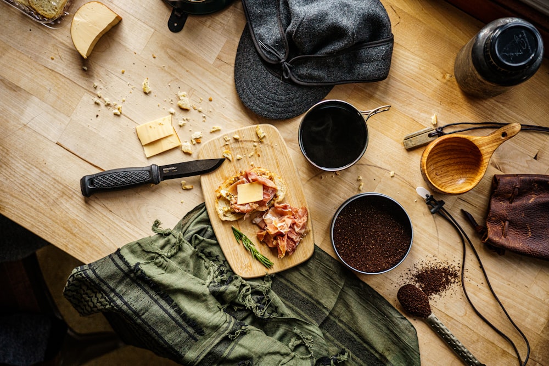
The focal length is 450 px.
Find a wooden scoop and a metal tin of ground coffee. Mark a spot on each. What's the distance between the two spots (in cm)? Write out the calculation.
Wooden scoop: pixel (461, 159), depth ≈ 67.0 cm
Metal tin of ground coffee: pixel (371, 232), depth ≈ 67.7 cm
Difference across the image ≈ 17.3 cm
Depth difference = 67.7 - 67.0 = 0.7 cm
Straight-line distance = sqrt(difference across the image^2 + depth difference^2) = sqrt(17.3^2 + 0.7^2) = 17.3 cm
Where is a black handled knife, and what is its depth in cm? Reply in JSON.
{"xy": [145, 175], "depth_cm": 66.6}
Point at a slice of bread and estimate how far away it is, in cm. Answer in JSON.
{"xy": [230, 197], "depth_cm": 66.7}
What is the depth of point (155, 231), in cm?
67.6
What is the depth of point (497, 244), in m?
0.673
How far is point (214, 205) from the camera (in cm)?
68.5
